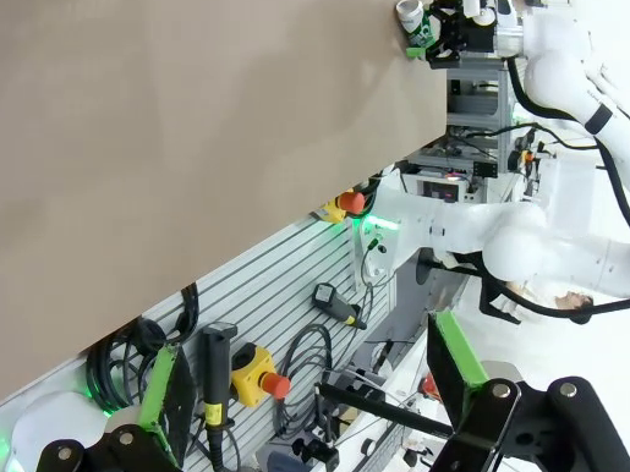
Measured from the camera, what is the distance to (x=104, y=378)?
0.48m

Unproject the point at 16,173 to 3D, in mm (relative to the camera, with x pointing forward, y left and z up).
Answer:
(291, 233, 48)

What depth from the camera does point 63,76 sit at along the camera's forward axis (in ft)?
1.00

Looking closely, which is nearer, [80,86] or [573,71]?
[80,86]

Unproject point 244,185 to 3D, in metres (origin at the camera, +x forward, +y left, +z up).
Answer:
(0.508, 0.082, 0.059)

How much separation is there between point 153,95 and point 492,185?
280.5 centimetres

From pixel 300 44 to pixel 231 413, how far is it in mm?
623

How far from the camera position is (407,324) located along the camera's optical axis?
3.49 m

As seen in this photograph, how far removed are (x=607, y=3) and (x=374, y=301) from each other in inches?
149.91

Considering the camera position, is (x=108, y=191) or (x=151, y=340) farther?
(x=151, y=340)

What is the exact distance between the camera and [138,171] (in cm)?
39.0

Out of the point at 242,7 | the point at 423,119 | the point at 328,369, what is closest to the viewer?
the point at 242,7

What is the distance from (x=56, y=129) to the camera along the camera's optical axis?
0.31 metres

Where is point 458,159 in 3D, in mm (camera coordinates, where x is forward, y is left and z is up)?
(2789, -943, 497)

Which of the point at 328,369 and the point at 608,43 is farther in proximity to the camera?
the point at 608,43

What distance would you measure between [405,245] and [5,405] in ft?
2.71

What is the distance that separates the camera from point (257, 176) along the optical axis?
524 millimetres

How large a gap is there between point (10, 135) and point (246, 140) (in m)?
0.27

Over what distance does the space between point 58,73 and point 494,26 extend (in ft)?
2.21

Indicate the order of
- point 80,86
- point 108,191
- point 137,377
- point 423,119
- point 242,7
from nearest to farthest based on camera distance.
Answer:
point 80,86 < point 108,191 < point 242,7 < point 137,377 < point 423,119

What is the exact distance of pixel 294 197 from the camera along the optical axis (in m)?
0.59

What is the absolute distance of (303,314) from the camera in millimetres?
884

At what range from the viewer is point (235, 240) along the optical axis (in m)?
0.51
